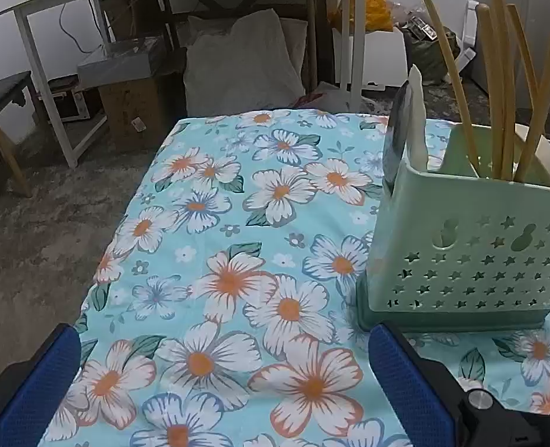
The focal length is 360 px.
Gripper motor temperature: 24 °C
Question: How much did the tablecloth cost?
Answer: Can't tell from the photo.

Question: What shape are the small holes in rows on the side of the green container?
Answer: They are shaped like little stars.

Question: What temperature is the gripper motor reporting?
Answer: 24 °C

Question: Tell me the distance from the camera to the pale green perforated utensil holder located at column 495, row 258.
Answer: Looks like 20.3 cm.

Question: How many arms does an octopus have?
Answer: An octopus has eight arms.

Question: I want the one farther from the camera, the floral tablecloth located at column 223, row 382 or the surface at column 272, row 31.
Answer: The surface at column 272, row 31 is deeper.

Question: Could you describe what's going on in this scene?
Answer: A table covered with a flowery cloth fills most of the view, with a green container of sticks and utensils standing on its right side. Two dark blue gripper fingers reach in from the bottom corners. Behind the table is a cluttered room with a bare floor, boxes and other odds and ends.

